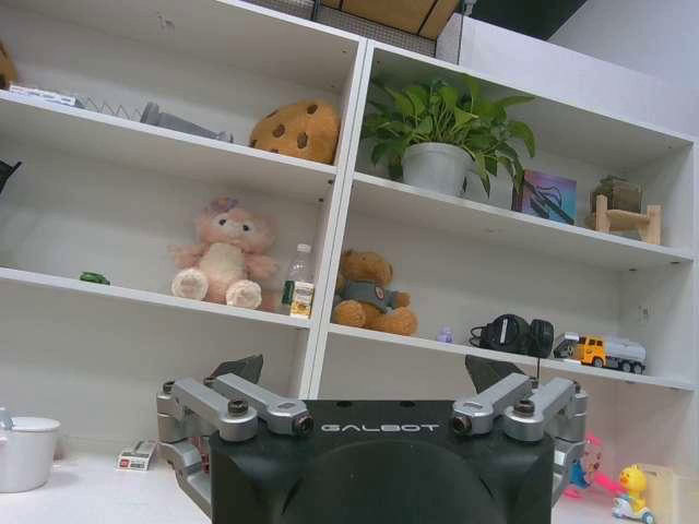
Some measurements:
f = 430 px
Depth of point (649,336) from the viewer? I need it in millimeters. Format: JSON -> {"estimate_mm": 1228}
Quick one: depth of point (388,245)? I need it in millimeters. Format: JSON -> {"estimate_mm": 1206}
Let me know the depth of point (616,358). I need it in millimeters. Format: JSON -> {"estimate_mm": 1165}
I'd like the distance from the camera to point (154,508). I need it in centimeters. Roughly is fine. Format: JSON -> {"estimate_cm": 68}
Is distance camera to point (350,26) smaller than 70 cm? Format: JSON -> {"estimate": false}
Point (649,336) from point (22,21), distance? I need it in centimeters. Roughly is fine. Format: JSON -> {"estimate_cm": 190}
